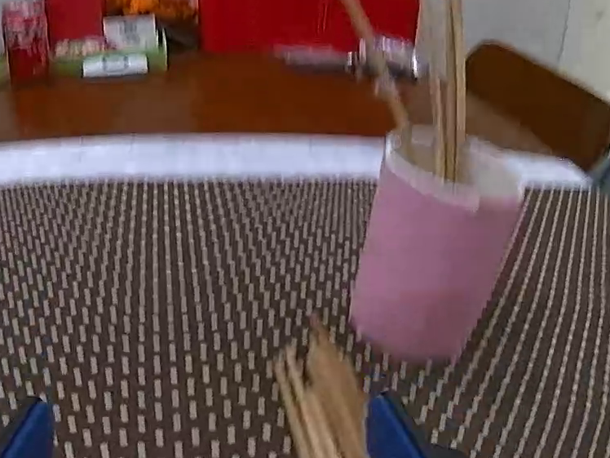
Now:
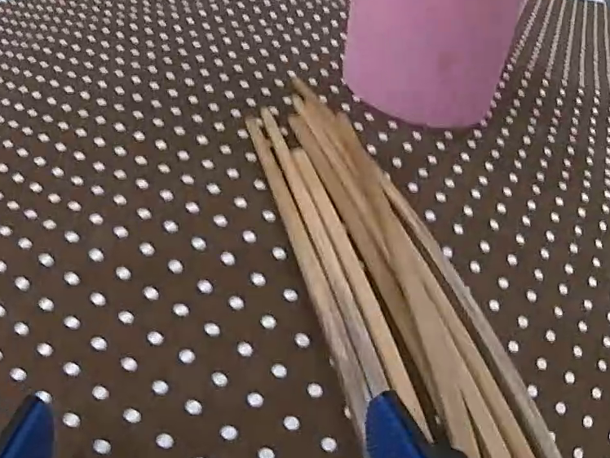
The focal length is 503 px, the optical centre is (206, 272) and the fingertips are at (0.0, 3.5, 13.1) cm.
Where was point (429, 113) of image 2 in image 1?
[416, 348]
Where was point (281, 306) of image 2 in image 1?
out of view
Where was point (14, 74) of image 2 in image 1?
[65, 265]
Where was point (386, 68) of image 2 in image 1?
[385, 317]
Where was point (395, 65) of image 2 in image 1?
[391, 322]
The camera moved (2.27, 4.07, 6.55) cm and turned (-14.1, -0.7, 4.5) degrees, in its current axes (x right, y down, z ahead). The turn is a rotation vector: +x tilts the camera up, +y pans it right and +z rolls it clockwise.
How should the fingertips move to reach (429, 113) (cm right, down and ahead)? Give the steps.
Same point in image 1: (416, 348)
Lens distortion: too large to triangulate
Depth ≈ 20.2 cm
Right of the camera ≈ 10.0 cm
Down from the camera ≈ -7.1 cm
From the fingertips = (right, down, depth) - fingertips = (10.0, -7.1, 20.2) - (0.0, 3.5, 13.1) = (10.0, -10.6, 7.1) cm
Would closing now pinch that exact spot? no
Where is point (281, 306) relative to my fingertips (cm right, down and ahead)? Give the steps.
Same point in image 1: out of view, so can't triangulate
Depth ≈ 15.2 cm
Right of the camera = (x - centre x) × depth / focal length = (281 - 206) × 15.2 / 503 = 2.3 cm
Down from the camera = (y - centre y) × depth / focal length = (306 - 272) × 15.2 / 503 = 1.0 cm
From the fingertips = (right, down, depth) - fingertips = (2.3, 1.0, 15.2) - (0.0, 3.5, 13.1) = (2.3, -2.5, 2.1) cm
Would closing now pinch that exact spot? no
